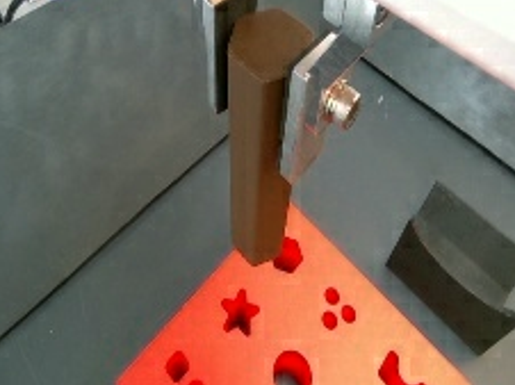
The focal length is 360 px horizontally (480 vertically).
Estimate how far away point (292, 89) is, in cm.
11.6
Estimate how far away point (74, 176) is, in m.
0.398
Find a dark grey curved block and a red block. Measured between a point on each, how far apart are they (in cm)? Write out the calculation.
Dark grey curved block: pixel (463, 260), depth ≈ 43.1 cm
Red block: pixel (299, 370), depth ≈ 34.6 cm
Gap across the image ≈ 22.5 cm
Depth gap = 43.1 - 34.6 = 8.5 cm
Distance = sqrt(gap across the image^2 + depth gap^2) = sqrt(22.5^2 + 8.5^2) = 24.1 cm
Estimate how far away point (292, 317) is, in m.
0.346
